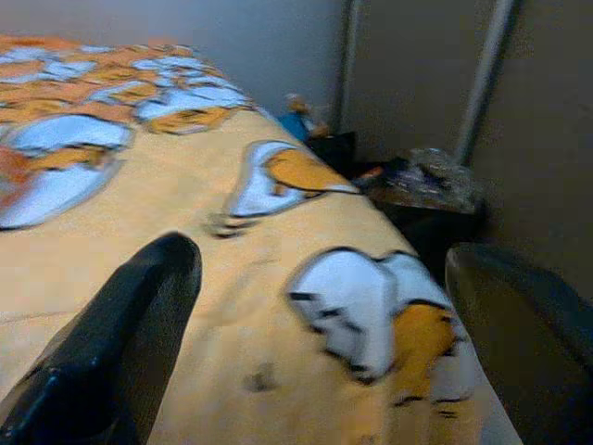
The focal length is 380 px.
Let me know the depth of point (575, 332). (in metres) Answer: 0.063 m
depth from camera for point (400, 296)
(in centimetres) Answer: 31.3 cm
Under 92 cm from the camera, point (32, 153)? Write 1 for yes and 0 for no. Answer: 1
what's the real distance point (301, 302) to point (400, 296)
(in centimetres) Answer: 8.9 cm
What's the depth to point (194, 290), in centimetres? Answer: 9.8 cm
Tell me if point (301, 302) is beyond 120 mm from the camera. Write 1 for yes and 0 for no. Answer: 1
